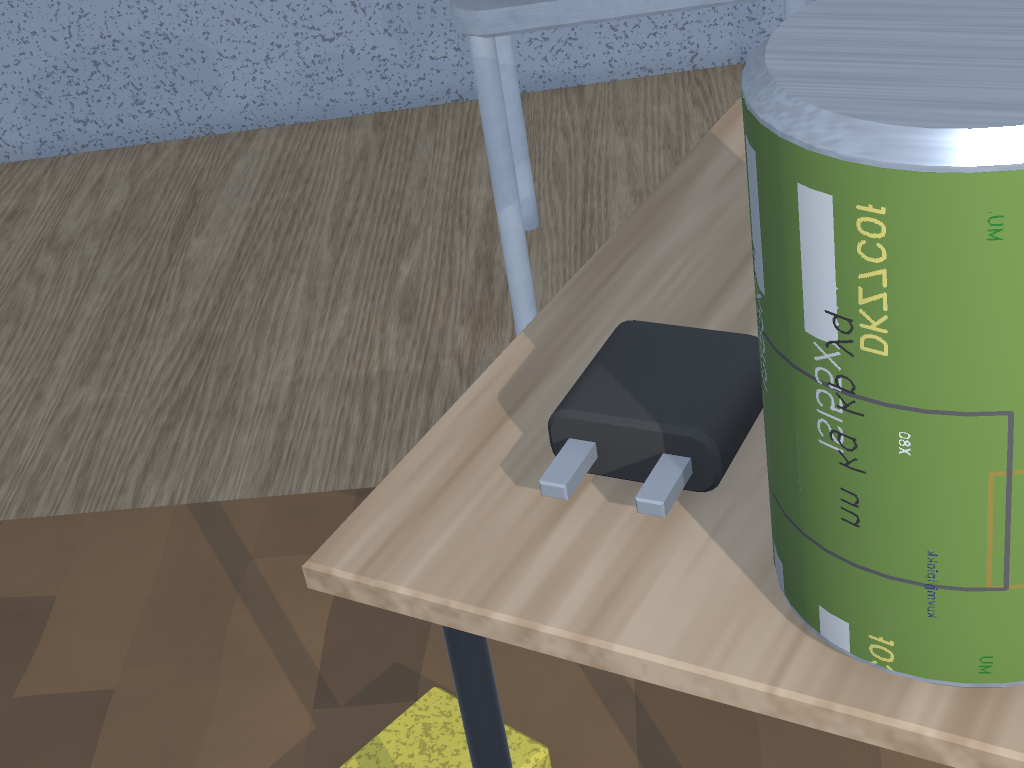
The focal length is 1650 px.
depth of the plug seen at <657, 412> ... 13.9in
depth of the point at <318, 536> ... 29.6in
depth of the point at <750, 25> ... 102.9in
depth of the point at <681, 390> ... 14.1in
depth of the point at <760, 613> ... 12.6in
